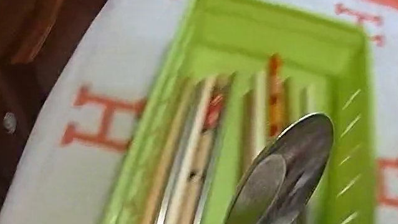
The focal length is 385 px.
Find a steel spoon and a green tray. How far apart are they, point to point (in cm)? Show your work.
Steel spoon: pixel (282, 175), depth ≈ 15.5 cm
Green tray: pixel (214, 13), depth ≈ 24.0 cm
Offset in the image plane ≈ 10.9 cm
Depth offset = 24.0 - 15.5 = 8.5 cm
Straight-line distance = sqrt(offset in the image plane^2 + depth offset^2) = sqrt(10.9^2 + 8.5^2) = 13.8 cm
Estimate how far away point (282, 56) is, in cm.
25.6
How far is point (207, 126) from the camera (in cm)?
22.3
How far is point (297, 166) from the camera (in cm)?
15.9
